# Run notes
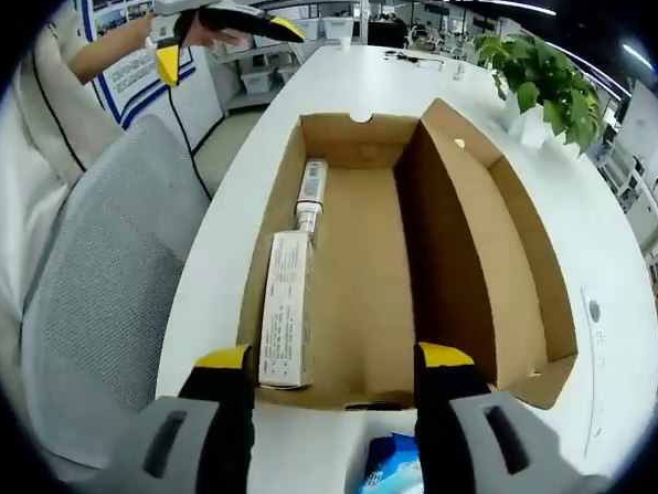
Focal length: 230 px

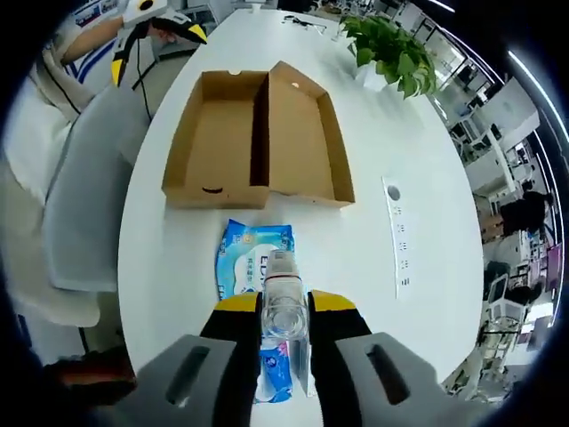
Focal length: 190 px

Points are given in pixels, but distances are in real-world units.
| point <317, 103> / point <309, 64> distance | 27.5 cm |
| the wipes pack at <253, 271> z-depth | 25.9 cm |
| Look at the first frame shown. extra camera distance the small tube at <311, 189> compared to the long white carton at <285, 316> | 10.9 cm |
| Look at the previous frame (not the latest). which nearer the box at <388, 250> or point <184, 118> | the box at <388, 250> |
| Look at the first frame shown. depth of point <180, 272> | 27.3 cm |
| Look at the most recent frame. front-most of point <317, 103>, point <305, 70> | point <317, 103> |
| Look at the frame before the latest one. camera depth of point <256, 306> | 15.0 cm |
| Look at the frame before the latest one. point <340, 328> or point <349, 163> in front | point <340, 328> |
